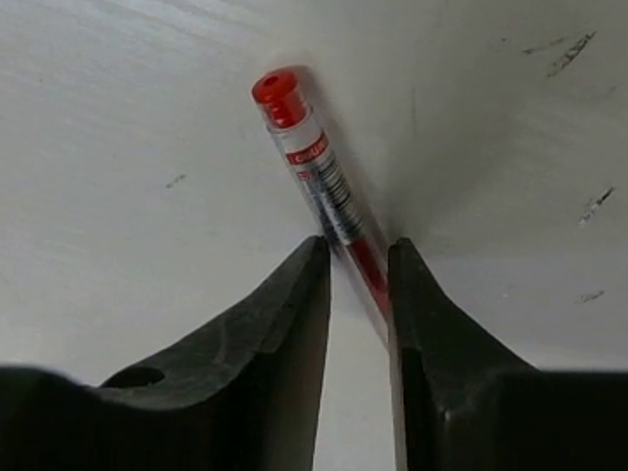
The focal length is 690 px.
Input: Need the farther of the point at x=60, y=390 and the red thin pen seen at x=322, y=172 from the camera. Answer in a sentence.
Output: From the camera's viewpoint, the farther of the point at x=60, y=390 and the red thin pen seen at x=322, y=172 is the red thin pen seen at x=322, y=172.
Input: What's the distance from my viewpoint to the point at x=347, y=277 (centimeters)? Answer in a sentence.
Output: Relative to the camera, the point at x=347, y=277 sits at a depth of 16.0 cm.
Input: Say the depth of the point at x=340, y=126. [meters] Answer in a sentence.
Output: The point at x=340, y=126 appears at a camera distance of 0.128 m.
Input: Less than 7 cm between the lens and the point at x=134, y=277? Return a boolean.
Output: false
